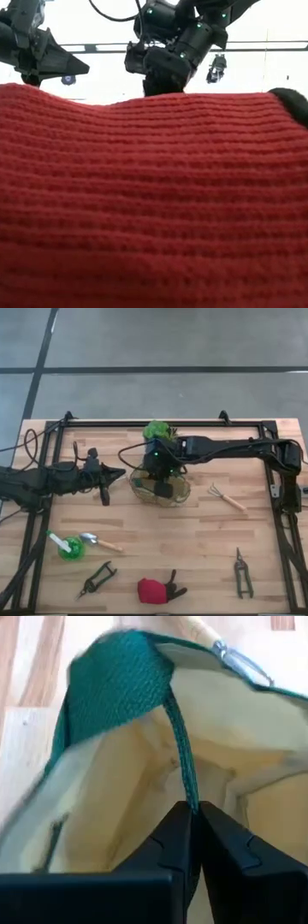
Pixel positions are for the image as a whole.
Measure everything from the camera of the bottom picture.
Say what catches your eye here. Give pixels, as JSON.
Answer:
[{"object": "wide green band", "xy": [119, 685]}]

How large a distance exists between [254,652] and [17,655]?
21.9 cm

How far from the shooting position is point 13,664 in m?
0.26

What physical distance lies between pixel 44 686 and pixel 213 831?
0.23m

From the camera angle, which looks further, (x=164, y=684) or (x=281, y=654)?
(x=281, y=654)

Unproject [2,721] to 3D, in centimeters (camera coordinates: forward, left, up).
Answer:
(25.1, 13.2, 4.2)

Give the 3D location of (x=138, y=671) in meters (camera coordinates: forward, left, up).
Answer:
(0.101, 0.005, 0.036)

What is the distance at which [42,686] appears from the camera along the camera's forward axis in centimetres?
25.6

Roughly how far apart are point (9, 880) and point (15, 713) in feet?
0.82

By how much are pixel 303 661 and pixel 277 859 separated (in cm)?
24.0

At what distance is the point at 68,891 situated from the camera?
3.4cm

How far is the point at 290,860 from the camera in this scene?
61 mm

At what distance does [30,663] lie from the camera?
0.859 ft

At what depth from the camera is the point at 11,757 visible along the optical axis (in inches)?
9.58

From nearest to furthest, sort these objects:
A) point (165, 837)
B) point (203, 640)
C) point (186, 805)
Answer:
point (165, 837)
point (186, 805)
point (203, 640)

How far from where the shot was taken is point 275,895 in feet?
0.15

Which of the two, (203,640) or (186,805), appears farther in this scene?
(203,640)

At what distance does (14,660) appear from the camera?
0.865 feet
